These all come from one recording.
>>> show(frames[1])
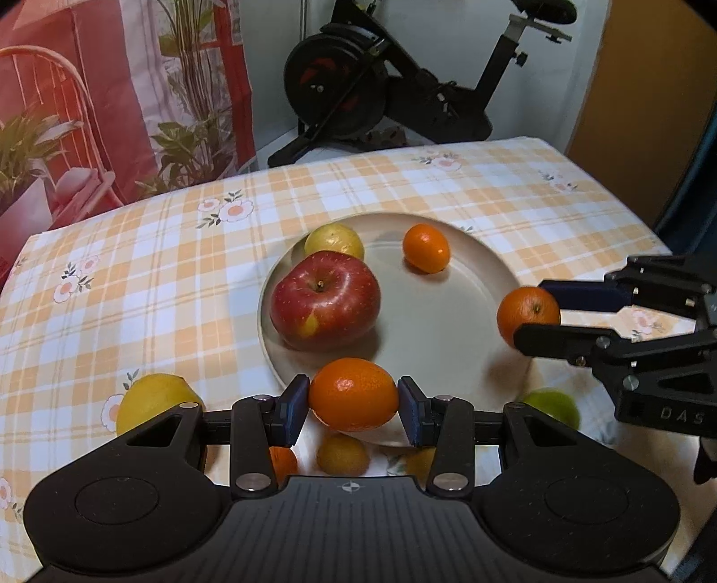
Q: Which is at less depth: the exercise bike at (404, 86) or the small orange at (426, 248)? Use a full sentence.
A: Looking at the exercise bike at (404, 86) and the small orange at (426, 248), what sits nearer the lens is the small orange.
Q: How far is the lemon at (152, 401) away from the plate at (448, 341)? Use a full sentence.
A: A straight line from the lemon at (152, 401) to the plate at (448, 341) would be 20 cm long.
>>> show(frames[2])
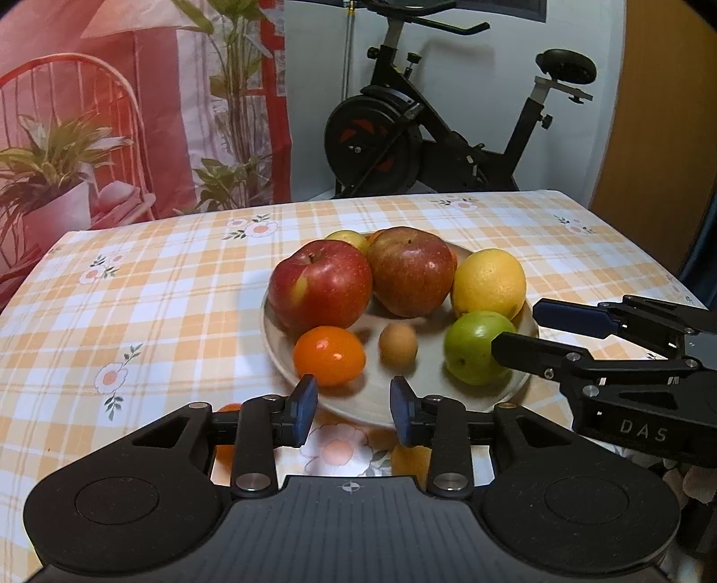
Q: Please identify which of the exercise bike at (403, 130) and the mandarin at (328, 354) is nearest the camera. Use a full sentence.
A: Between the exercise bike at (403, 130) and the mandarin at (328, 354), the one more in the foreground is the mandarin.
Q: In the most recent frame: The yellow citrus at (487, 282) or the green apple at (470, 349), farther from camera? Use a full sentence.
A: Between the yellow citrus at (487, 282) and the green apple at (470, 349), the one lying at greater depth is the yellow citrus.
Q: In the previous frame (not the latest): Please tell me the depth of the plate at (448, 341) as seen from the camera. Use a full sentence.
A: Seen from the camera, the plate at (448, 341) lies at a depth of 24 cm.
